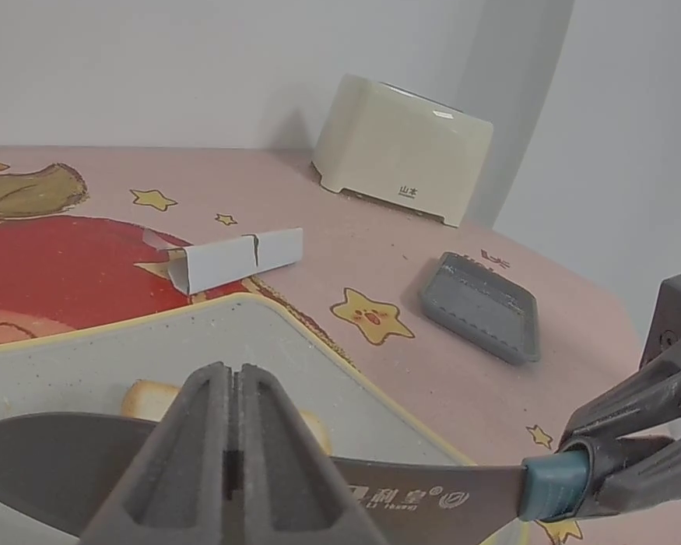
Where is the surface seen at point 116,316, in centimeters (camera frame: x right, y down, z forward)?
(-11.2, 2.7, 19.0)

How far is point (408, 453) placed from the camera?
19.7 centimetres

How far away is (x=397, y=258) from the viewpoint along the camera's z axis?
0.42 meters

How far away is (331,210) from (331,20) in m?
0.36

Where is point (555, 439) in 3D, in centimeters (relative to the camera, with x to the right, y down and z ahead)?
(13.8, 10.8, 25.5)

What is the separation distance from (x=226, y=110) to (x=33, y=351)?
1.465 ft

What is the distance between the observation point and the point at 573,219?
1.23 meters

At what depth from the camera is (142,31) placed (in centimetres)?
33.3

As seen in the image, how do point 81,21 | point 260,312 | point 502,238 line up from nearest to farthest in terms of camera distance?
1. point 260,312
2. point 81,21
3. point 502,238

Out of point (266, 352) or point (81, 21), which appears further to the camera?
point (81, 21)

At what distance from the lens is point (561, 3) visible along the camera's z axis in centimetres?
114.7

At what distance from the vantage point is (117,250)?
0.24 meters

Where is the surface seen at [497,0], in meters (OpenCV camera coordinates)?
(0.628, -0.918, 1.257)

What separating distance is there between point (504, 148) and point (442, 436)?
4.493 ft

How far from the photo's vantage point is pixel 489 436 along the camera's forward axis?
23.4 cm

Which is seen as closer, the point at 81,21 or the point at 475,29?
the point at 81,21

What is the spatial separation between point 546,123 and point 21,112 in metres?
1.34

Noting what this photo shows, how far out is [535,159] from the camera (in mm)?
1225

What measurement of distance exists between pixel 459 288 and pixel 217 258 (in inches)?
9.85

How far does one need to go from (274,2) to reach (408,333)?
45.7 centimetres

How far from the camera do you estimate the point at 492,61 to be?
4.387 feet

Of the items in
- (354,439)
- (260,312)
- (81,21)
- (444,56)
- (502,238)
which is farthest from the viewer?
(444,56)

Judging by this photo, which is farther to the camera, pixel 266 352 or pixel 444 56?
pixel 444 56
